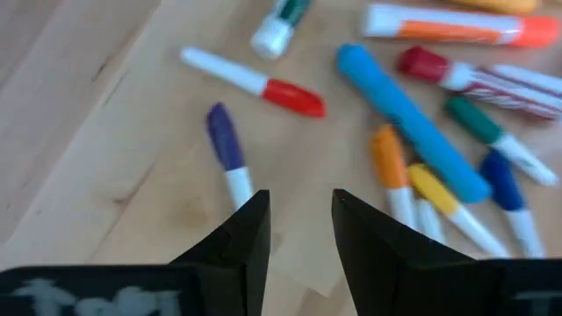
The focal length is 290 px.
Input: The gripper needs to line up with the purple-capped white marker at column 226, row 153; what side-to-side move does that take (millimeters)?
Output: Left 40 millimeters
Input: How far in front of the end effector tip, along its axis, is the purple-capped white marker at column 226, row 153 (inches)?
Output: 2.1 inches
